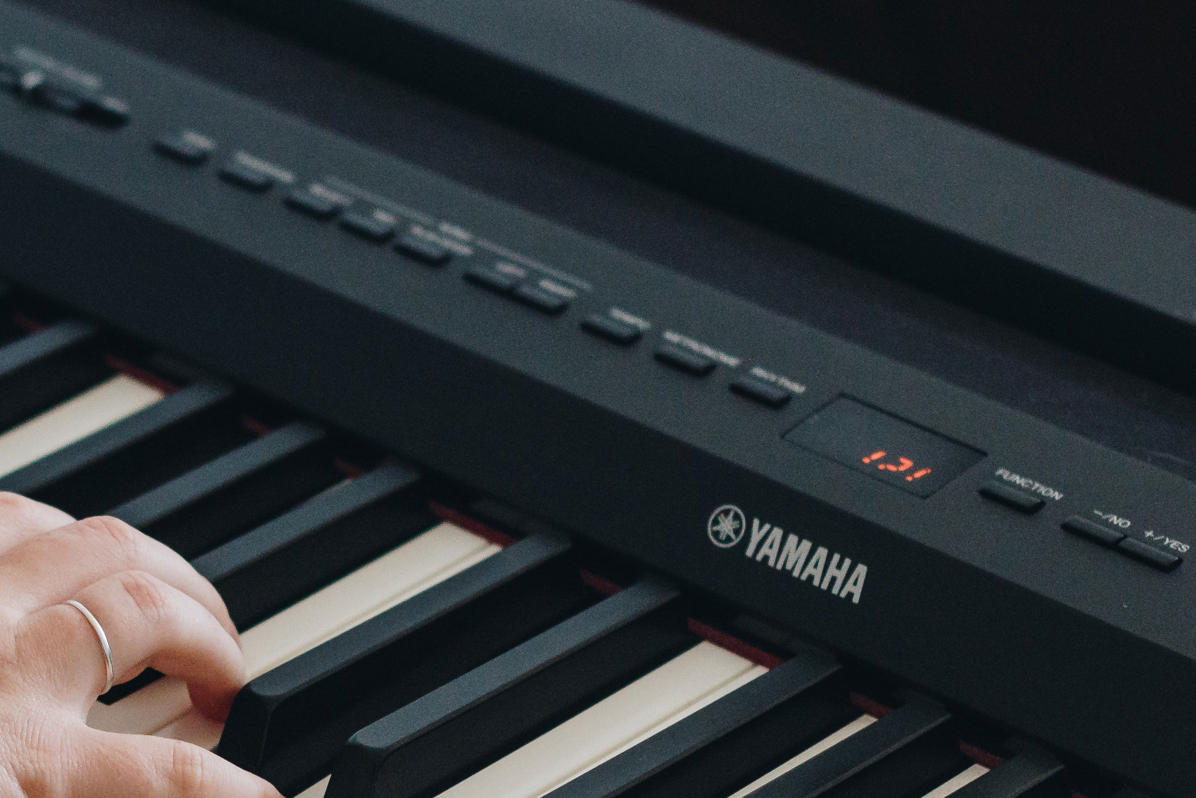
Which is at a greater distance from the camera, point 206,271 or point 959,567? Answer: point 206,271
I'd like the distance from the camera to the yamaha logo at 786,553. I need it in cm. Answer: 81.0
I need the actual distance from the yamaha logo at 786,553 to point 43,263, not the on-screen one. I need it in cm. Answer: 21.7
